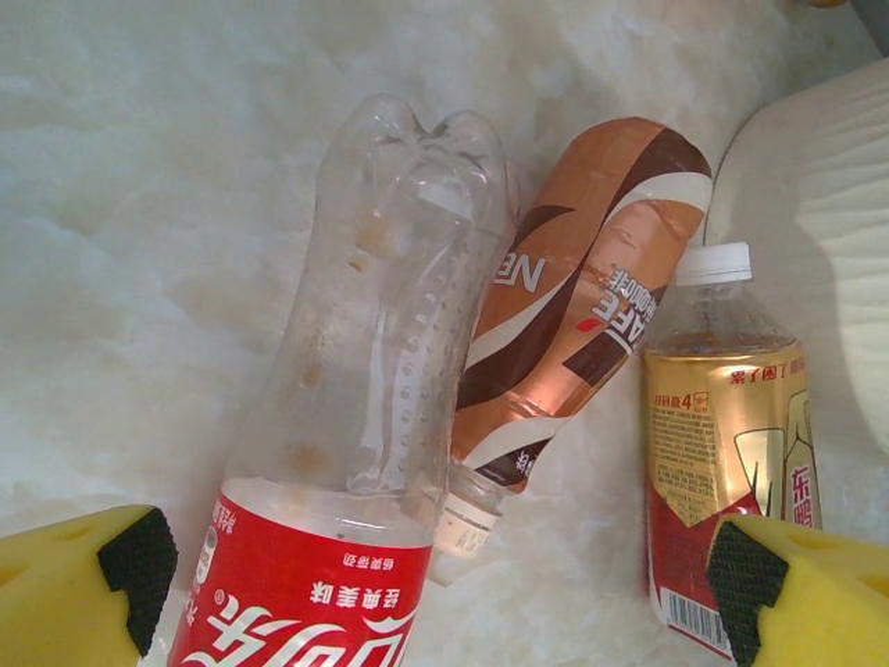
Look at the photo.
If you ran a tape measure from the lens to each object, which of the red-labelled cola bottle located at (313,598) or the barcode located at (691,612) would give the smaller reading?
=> the red-labelled cola bottle
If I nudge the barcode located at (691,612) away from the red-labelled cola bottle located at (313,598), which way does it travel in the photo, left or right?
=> right
